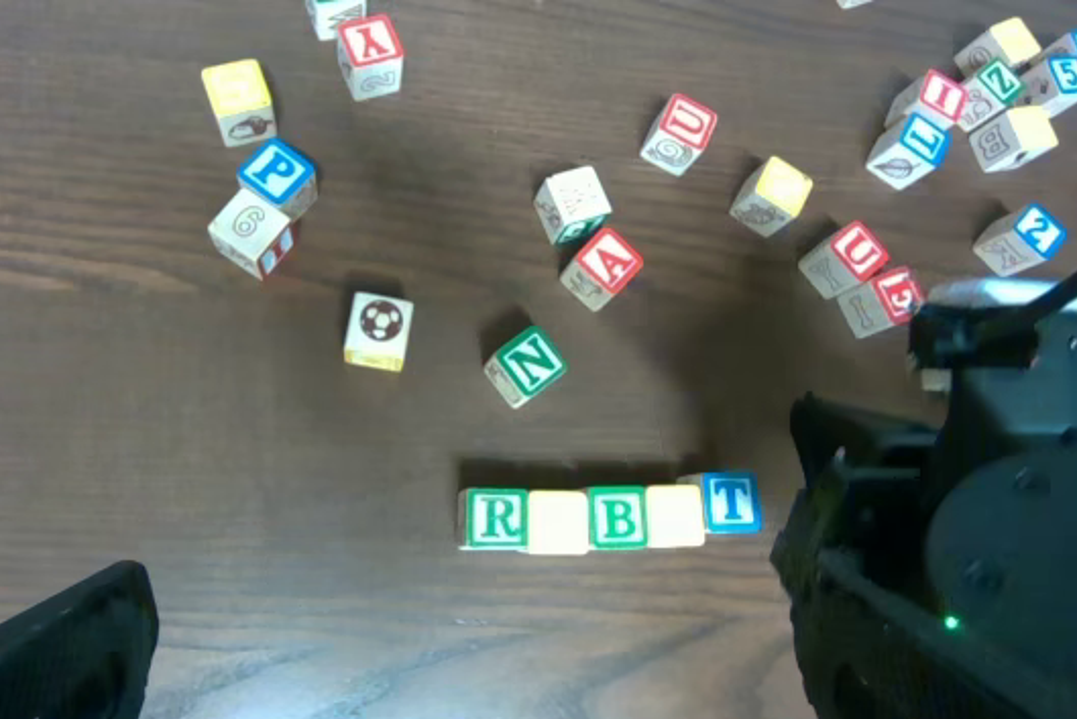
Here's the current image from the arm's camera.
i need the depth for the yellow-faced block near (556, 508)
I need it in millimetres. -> Approximately 322 millimetres.
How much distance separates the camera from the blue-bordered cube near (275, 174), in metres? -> About 0.340 metres from the camera.
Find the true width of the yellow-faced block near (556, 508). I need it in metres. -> The yellow-faced block near (556, 508): about 0.029 metres.
